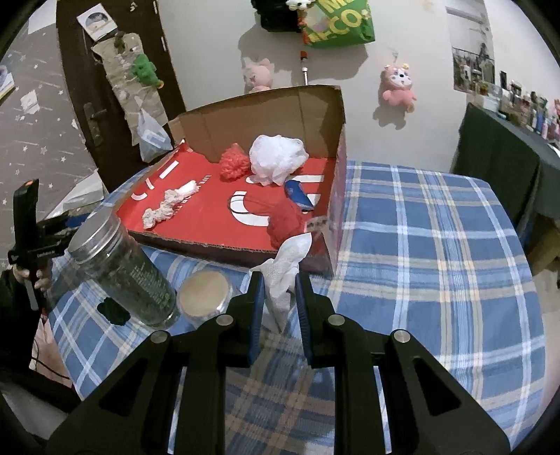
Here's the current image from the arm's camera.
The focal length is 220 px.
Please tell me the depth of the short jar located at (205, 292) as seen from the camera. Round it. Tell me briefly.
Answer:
Around 13 centimeters.
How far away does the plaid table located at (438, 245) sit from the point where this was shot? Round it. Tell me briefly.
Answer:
It's about 20 centimeters away.
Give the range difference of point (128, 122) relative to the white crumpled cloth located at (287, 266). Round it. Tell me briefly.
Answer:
Approximately 82 centimeters.
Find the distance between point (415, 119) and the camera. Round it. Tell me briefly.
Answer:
It's roughly 91 centimeters from the lens.
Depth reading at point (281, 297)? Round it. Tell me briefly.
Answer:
Around 13 centimeters.
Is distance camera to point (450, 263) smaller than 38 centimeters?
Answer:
Yes
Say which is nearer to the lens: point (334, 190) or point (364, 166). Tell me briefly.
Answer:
Point (334, 190) sits closer.
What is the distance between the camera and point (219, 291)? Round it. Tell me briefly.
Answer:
Estimated at 13 centimeters.
